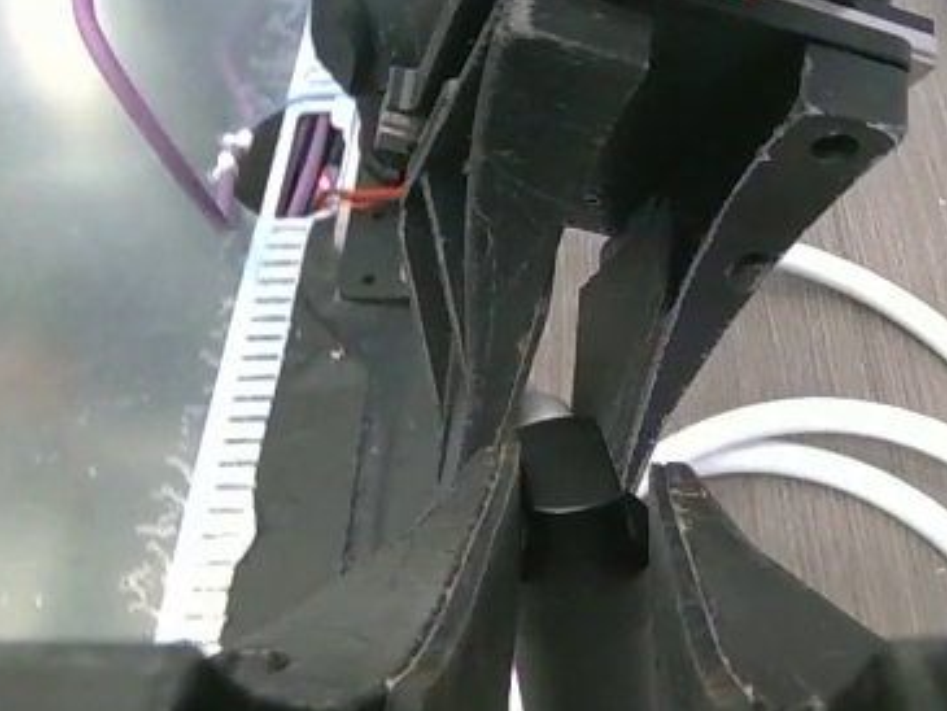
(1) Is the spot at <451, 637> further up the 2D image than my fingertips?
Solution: No.
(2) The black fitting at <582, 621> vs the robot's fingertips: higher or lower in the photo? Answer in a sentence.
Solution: The black fitting at <582, 621> is lower in the photo.
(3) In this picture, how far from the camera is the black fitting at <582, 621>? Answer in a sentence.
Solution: From the viewpoint of this photo, the black fitting at <582, 621> is 144mm away.
